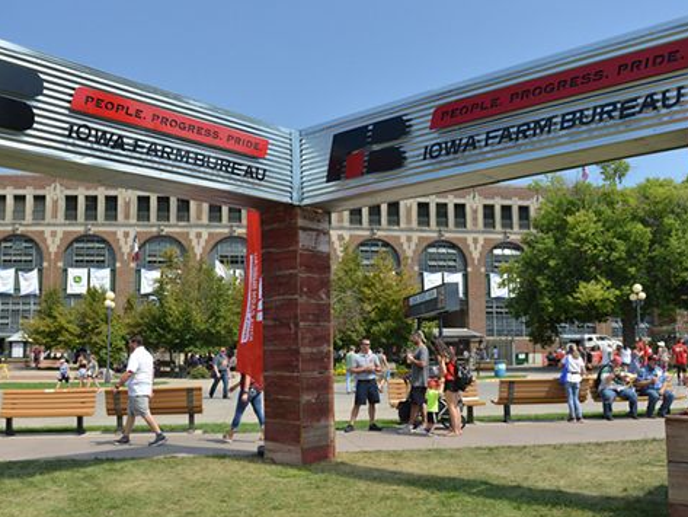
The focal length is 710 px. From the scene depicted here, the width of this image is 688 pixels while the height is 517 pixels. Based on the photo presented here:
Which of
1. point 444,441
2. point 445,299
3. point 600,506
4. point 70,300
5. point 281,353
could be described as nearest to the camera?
point 600,506

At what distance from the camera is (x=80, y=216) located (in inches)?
2274

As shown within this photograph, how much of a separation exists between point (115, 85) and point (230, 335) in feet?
107

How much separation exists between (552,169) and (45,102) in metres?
5.75

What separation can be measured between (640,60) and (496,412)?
1187 cm

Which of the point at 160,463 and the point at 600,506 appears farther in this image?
the point at 160,463

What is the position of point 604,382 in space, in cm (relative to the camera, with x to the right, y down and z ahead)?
(556, 265, 1563)

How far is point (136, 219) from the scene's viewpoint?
58407mm

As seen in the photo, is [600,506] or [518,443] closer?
[600,506]

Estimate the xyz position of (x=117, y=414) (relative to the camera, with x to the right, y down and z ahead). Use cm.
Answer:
(-438, 301, 1346)

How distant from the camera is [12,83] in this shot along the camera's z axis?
282 inches

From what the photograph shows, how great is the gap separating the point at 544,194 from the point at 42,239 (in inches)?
1554

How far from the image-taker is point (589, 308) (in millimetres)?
42078

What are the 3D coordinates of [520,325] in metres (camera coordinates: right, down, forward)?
(15.45, 5.91, 63.84)

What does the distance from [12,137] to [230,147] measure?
2908 millimetres

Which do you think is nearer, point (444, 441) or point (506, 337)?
point (444, 441)

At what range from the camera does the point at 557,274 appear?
43.7m

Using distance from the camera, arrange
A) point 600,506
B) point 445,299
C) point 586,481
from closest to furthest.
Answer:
point 600,506 → point 586,481 → point 445,299

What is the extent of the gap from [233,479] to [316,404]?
1.70 metres

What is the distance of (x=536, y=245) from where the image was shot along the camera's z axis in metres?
44.9

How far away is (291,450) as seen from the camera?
375 inches

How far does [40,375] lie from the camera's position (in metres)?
43.8

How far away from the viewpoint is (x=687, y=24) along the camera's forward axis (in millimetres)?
6971
